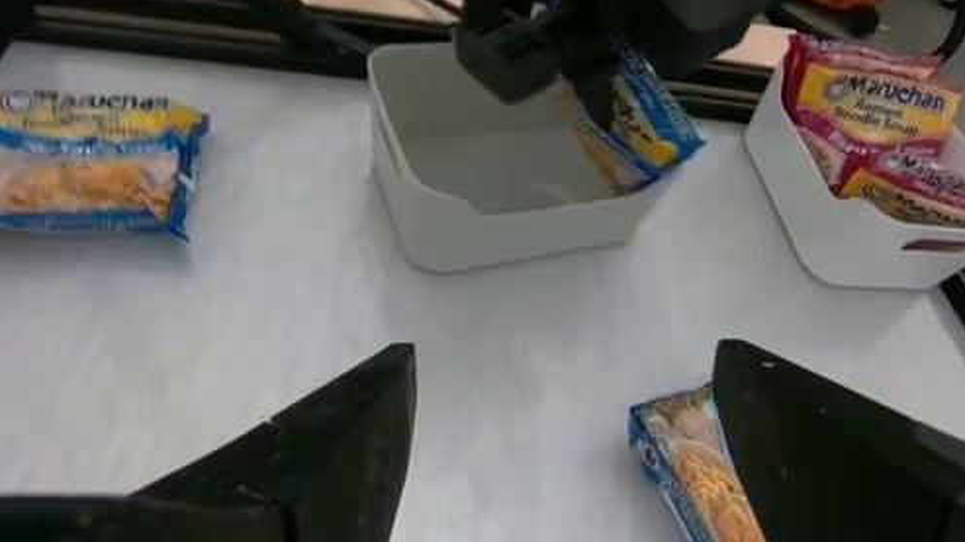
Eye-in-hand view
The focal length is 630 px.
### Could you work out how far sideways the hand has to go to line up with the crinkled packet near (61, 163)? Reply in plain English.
From here, 10.3 inches to the left.

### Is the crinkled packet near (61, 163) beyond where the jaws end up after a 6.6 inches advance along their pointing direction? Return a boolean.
true

